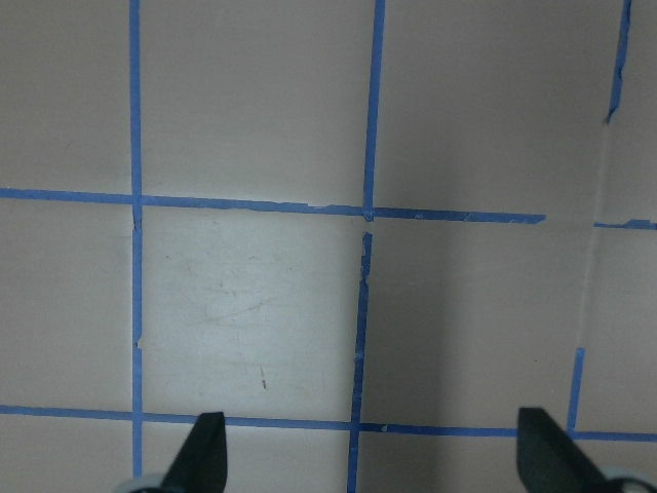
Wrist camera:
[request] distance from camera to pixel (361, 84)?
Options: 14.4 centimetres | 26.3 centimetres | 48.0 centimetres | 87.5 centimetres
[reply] 48.0 centimetres
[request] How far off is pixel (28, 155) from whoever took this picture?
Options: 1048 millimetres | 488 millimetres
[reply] 488 millimetres
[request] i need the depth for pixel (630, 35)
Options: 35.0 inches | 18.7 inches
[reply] 18.7 inches
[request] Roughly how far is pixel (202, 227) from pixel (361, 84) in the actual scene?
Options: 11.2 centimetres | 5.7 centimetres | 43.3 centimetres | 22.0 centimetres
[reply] 22.0 centimetres
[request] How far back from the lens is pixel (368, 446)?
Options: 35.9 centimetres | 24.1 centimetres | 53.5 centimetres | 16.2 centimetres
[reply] 53.5 centimetres
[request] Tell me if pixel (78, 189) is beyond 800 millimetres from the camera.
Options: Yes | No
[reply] No
